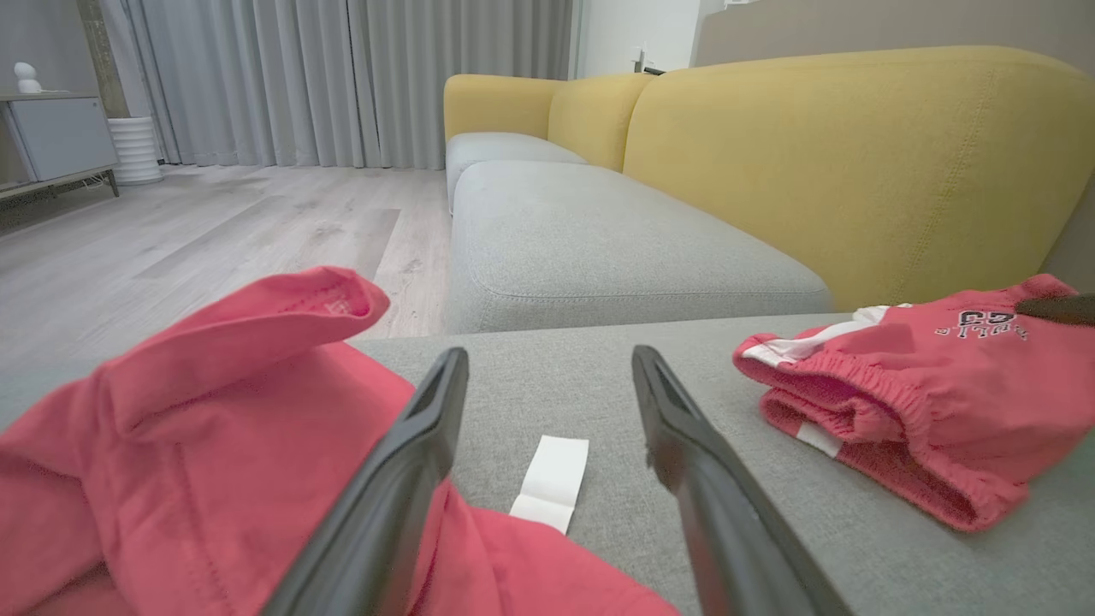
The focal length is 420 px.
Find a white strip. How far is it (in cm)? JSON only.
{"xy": [552, 482], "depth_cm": 18.8}
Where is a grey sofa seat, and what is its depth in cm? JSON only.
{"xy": [855, 565], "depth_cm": 16.4}
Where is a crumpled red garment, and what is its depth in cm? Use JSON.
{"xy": [197, 444], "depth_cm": 11.6}
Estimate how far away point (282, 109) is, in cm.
289.5
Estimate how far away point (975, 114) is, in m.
0.505
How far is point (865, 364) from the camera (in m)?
0.203
